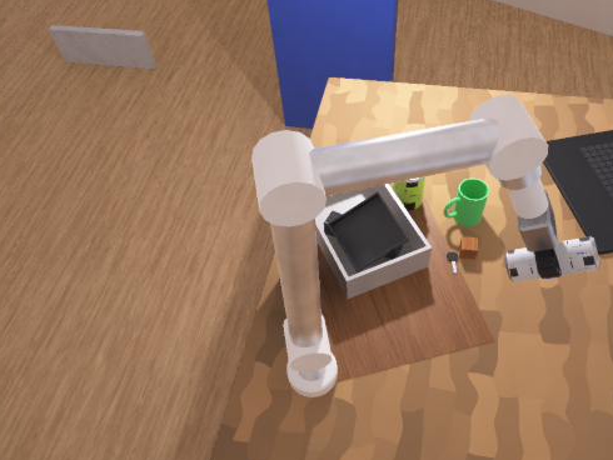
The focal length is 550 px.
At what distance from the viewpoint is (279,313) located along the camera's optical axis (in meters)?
1.185

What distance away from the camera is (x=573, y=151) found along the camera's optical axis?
4.537ft

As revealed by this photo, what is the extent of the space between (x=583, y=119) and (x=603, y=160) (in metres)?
0.164

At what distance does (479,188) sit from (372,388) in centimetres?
52.4

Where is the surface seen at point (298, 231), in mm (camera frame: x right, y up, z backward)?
(-10, -2, -668)

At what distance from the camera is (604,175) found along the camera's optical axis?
1.329 m

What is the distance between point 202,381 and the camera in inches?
75.78

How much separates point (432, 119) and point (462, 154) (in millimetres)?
884

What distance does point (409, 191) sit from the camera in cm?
126.4

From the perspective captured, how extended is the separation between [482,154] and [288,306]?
0.358m

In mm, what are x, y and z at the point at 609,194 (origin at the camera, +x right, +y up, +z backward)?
(718, 84, -1292)

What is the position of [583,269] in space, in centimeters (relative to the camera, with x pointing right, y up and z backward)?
(43.1, -6.1, -84.7)

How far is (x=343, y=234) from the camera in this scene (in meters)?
1.239

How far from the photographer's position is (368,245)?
121.8cm

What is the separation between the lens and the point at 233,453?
1015 mm

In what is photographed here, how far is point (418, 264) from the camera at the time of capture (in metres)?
1.197

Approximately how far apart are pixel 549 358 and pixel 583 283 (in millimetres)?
203

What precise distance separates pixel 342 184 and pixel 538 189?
0.309 metres
